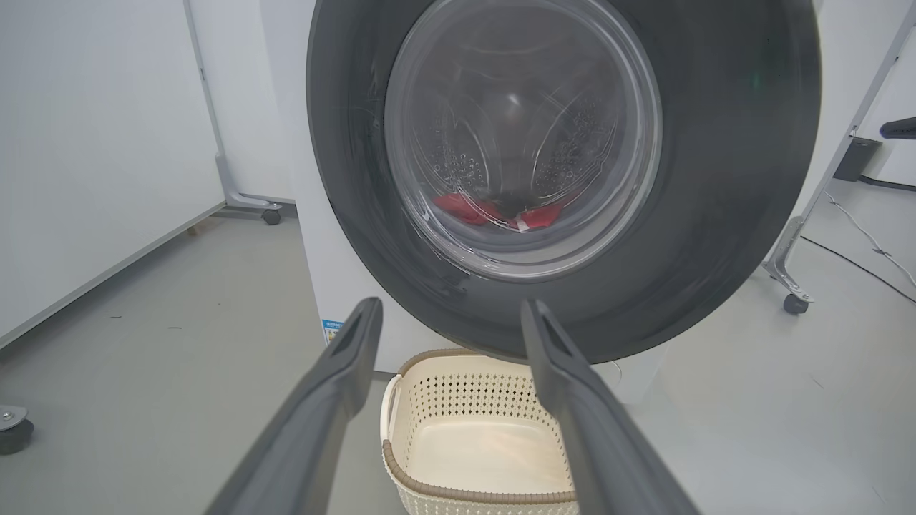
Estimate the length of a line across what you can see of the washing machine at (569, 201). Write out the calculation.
Real size ≈ 54.2 cm
Edges: (297, 201), (793, 201)
Size in the image = 793 - 297 = 496 px
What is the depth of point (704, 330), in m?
0.90
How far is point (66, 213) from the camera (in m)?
0.70
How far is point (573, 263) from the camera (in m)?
0.45
